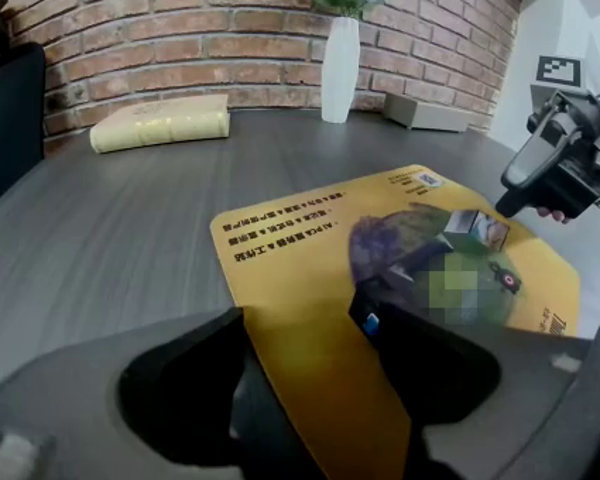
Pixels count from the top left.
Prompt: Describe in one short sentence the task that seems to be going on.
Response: A gripper is grasping a flat yellow printed item on a table.

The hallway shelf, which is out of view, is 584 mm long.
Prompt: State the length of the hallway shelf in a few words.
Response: 584 mm

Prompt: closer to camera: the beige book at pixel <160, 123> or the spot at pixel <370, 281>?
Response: That's the spot at pixel <370, 281>.

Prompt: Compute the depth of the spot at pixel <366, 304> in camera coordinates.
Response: Close to 12.3 cm.

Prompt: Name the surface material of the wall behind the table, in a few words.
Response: Brick

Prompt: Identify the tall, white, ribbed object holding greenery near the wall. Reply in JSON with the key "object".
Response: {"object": "vase"}

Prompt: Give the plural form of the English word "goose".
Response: Geese

